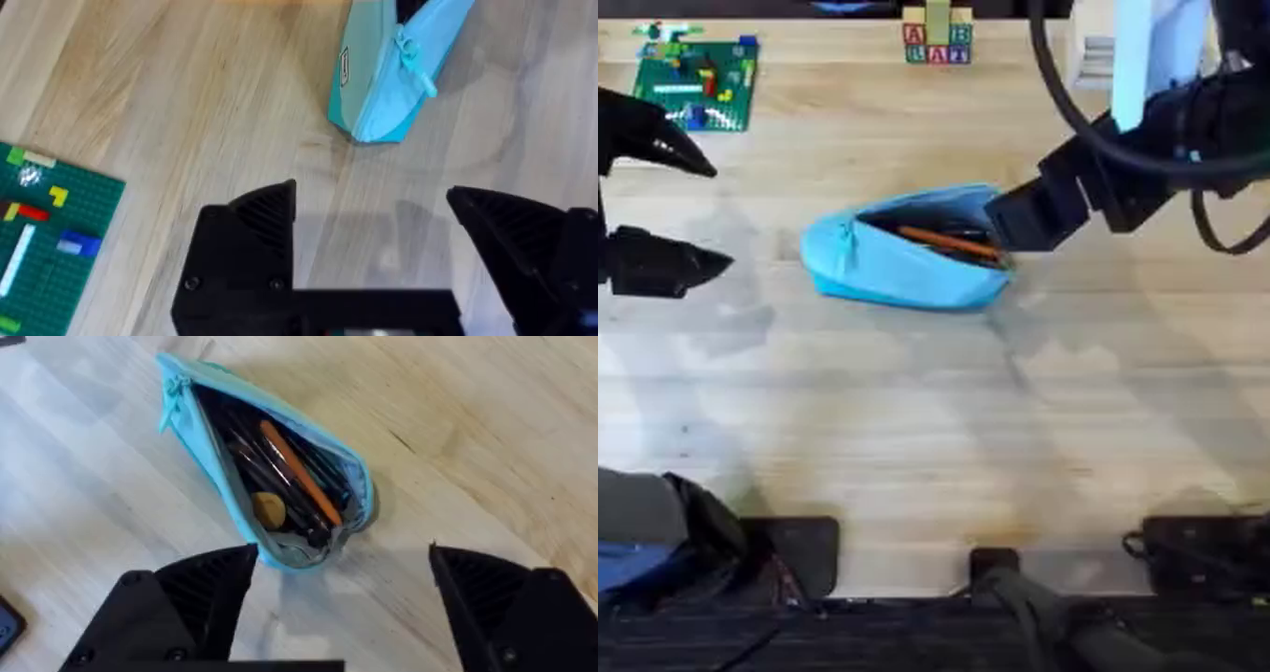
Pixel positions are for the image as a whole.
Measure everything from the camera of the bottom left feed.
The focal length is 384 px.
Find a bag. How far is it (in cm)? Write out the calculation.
Location: (351, 477)
Edges: (189, 360), (343, 546)
Apparent size = √((343 − 189)² + (546 − 360)²) = 241 px
Actual size ≈ 20.9 cm
Distance = focal length × actual size / apparent size = 384 × 20.9 / 241 = 33.3 cm
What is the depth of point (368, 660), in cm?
36.5
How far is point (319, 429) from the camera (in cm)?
29.4
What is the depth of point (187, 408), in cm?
30.6
